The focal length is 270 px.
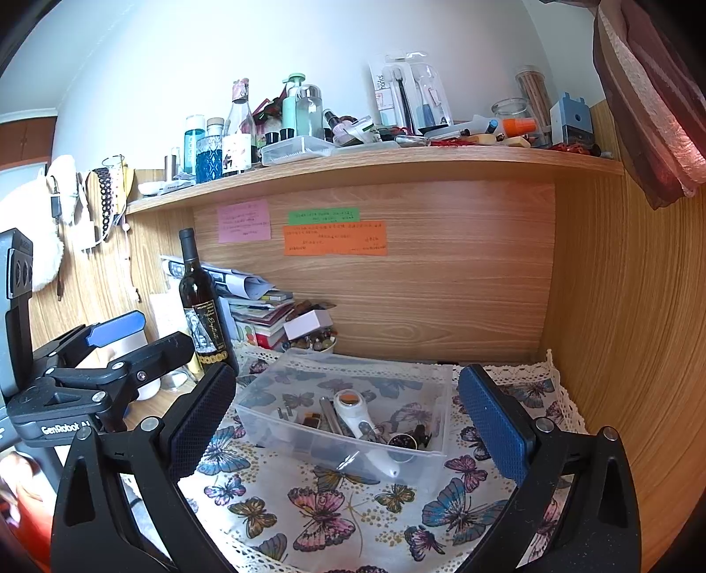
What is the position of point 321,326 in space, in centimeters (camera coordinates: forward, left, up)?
(49.4, 4.4, -6.3)

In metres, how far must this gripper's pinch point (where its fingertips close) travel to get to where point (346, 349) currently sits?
0.44

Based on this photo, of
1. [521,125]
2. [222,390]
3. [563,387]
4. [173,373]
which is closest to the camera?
[222,390]

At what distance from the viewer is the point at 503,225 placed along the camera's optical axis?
0.40 metres

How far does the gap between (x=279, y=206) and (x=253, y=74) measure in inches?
13.47

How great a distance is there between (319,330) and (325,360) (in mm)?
89

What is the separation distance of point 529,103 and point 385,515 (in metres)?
0.55

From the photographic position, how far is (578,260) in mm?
286

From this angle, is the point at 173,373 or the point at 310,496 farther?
the point at 173,373

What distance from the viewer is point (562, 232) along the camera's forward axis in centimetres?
33.7

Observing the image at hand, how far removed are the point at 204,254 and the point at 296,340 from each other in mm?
335

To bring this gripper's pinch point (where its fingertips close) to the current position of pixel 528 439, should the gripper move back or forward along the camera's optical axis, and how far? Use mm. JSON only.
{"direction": "back", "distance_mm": 74}

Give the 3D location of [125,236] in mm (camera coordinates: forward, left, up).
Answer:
(398, 436, 111)

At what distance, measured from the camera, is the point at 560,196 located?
32.8cm

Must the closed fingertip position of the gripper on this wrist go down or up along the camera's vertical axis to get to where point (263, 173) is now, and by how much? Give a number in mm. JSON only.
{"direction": "up", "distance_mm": 170}

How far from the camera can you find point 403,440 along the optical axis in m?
0.28

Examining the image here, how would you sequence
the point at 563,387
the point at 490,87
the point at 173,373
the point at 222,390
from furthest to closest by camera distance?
the point at 173,373, the point at 490,87, the point at 563,387, the point at 222,390

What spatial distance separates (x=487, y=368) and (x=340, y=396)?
252 mm

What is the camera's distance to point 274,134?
14.00 inches

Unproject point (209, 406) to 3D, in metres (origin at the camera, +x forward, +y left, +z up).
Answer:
(0.082, 0.048, -0.041)

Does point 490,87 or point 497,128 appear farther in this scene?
point 490,87

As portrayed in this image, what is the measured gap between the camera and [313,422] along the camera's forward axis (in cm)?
34.2

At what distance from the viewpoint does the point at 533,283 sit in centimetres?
40.7

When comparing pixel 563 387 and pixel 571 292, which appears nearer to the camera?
pixel 563 387

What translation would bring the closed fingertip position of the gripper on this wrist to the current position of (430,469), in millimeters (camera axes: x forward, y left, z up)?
(89, -83, -139)

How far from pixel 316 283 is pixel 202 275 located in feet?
0.73

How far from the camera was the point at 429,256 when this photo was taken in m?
0.46
